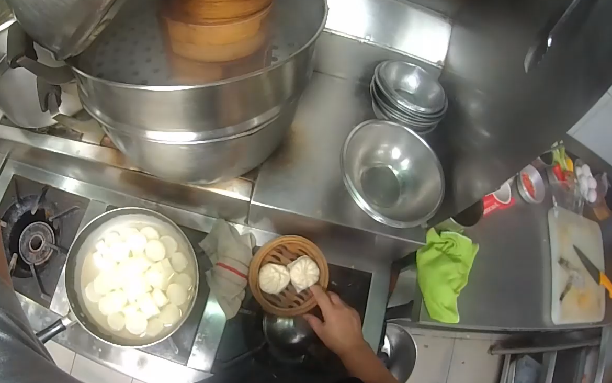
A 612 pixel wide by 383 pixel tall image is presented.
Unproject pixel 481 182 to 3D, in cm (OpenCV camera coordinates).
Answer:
(39.4, -1.8, 63.5)

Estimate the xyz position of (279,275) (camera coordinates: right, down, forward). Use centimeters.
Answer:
(-4.8, 16.7, 62.9)

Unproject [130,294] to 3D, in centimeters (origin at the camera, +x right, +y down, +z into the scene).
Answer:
(-34.9, 21.9, 56.7)

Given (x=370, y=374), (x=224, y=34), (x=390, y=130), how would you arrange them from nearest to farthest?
(x=224, y=34), (x=370, y=374), (x=390, y=130)

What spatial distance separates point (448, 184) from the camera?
59.9 cm

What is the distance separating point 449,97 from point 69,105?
0.857 m

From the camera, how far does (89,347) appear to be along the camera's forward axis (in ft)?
1.751

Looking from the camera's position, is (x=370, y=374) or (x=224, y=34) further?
(x=370, y=374)

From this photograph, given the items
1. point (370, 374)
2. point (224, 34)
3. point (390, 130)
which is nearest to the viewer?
point (224, 34)

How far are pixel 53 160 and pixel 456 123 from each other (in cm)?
100.2

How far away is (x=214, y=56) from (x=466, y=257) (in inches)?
24.54

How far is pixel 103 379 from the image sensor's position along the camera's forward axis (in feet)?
3.239

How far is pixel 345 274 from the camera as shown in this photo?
775mm

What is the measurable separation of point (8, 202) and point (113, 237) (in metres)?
0.405

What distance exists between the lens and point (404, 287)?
1.041 metres

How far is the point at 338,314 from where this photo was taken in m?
0.578

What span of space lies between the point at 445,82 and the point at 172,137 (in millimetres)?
584

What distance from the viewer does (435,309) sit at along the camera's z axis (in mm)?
594

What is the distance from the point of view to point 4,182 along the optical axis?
0.623m

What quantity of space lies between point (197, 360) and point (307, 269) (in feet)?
0.995

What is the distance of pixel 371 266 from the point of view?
0.761 meters

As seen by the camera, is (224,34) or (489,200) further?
(489,200)
